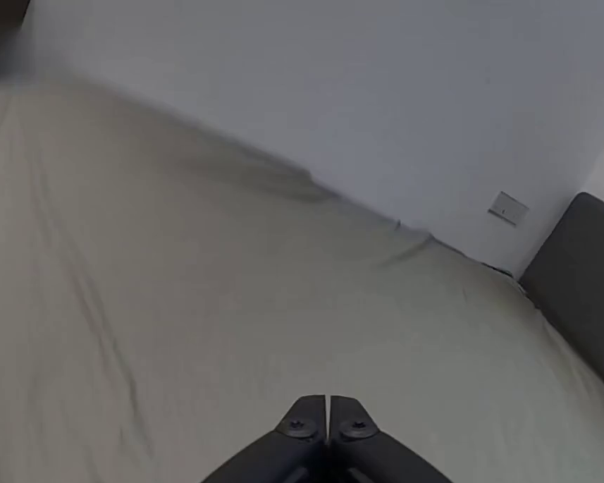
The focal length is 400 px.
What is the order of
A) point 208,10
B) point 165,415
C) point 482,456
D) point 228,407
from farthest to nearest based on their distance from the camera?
1. point 208,10
2. point 482,456
3. point 228,407
4. point 165,415

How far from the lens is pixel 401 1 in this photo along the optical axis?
1.13 meters

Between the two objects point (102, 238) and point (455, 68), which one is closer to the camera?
point (102, 238)

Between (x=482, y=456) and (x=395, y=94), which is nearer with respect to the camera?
(x=482, y=456)

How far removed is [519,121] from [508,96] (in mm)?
111

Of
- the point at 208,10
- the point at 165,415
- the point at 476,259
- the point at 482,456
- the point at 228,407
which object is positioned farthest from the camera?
the point at 476,259

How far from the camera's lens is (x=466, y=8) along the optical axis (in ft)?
3.73

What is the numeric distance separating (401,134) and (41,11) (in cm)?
135.9

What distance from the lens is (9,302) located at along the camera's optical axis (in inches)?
14.60

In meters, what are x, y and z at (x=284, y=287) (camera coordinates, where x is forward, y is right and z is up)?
(0.697, -0.031, -0.080)

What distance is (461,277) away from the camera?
4.105 feet

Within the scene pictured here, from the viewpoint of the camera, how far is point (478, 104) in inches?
50.87

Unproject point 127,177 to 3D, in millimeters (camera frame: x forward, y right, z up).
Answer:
(754, -351, 125)

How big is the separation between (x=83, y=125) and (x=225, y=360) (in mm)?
702

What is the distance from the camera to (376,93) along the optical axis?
1.27 meters

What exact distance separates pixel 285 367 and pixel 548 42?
146.0 centimetres

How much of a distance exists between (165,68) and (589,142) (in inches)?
66.03

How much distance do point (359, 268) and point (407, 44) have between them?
0.79 metres

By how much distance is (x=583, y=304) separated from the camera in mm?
1213

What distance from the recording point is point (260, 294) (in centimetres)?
64.4

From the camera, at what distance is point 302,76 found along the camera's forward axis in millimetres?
1234

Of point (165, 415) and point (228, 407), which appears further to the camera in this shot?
point (228, 407)

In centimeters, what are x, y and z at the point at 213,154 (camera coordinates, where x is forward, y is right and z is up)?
(111.2, -25.6, 24.7)
